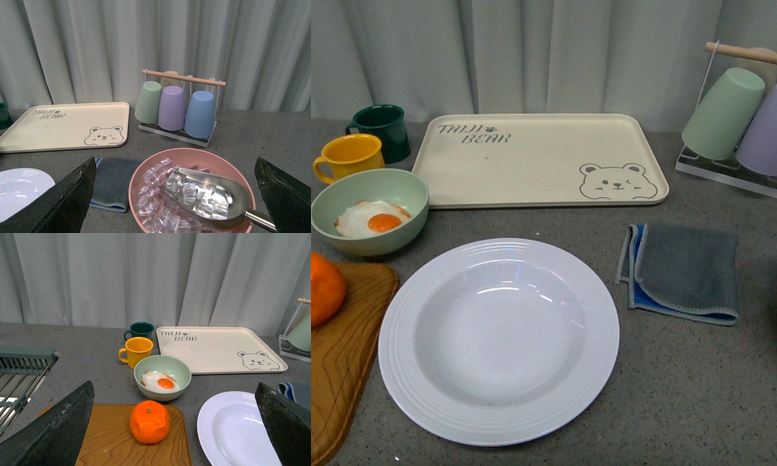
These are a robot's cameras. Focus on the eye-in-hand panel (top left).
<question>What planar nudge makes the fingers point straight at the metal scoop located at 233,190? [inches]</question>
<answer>That's 5 inches to the right and 7 inches down.</answer>
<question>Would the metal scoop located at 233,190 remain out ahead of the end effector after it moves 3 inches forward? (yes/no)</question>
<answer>Yes</answer>
